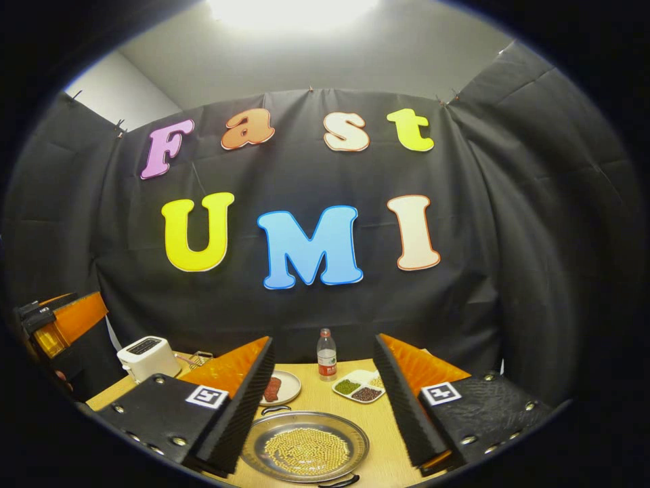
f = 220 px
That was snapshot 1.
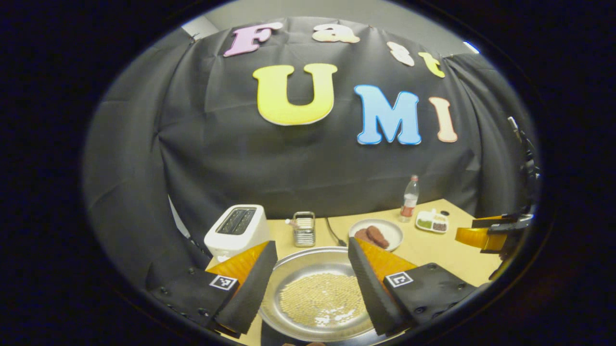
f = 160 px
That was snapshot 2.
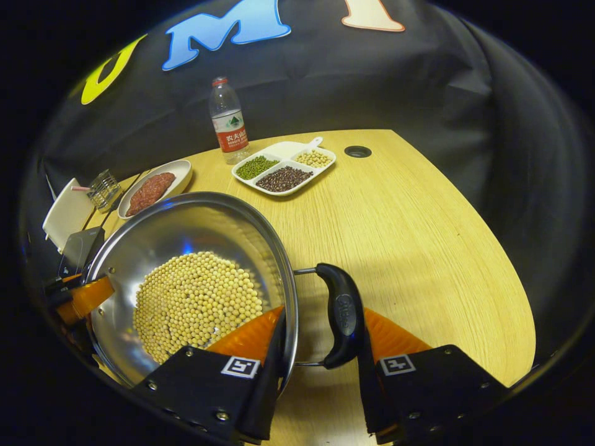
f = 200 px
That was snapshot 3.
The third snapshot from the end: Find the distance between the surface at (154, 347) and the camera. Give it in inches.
17.6

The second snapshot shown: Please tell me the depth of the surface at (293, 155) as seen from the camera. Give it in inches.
23.8

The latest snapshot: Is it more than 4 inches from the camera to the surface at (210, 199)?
Yes

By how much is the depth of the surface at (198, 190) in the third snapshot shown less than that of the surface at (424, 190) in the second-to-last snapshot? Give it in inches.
12.8

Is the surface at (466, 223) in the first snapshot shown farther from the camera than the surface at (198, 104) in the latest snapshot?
Yes

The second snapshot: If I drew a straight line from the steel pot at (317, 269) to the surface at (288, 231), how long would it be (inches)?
11.4

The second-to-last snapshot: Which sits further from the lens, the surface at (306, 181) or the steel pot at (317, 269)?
surface at (306, 181)

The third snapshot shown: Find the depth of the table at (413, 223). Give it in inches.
8.8

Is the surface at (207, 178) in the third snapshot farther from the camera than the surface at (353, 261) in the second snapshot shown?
Yes

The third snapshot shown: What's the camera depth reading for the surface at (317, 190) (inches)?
11.7

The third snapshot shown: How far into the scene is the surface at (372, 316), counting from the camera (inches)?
4.3

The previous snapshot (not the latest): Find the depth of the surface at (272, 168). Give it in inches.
24.0

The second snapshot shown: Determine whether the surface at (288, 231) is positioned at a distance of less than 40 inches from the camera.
Yes

